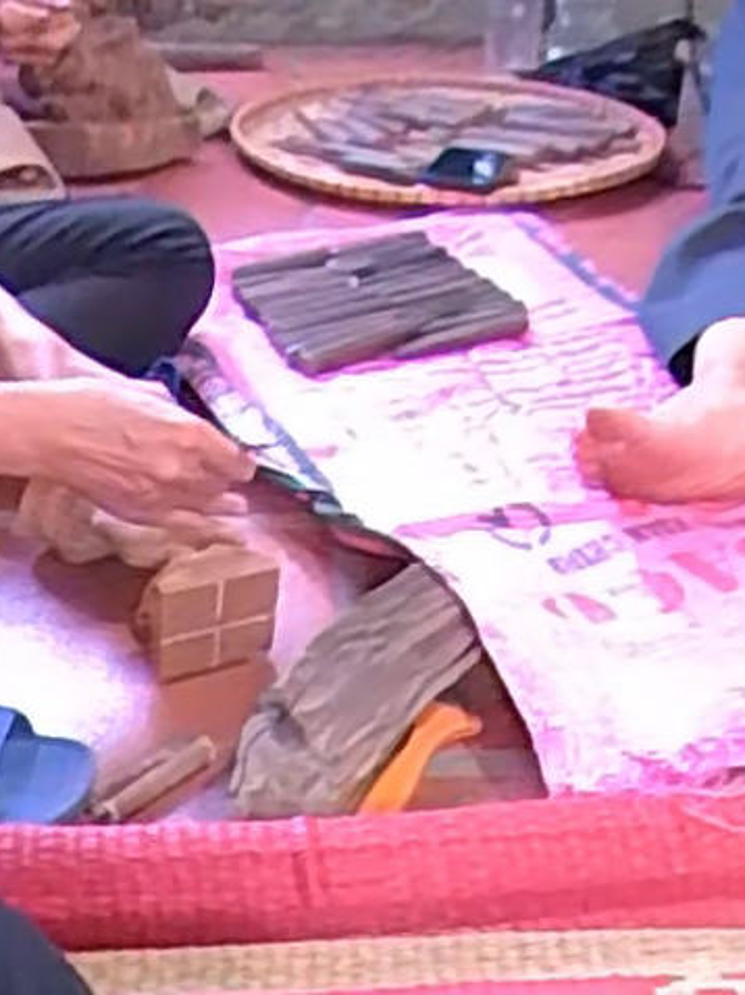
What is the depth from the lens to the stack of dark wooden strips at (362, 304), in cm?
127.6
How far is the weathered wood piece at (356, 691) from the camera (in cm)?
74.8
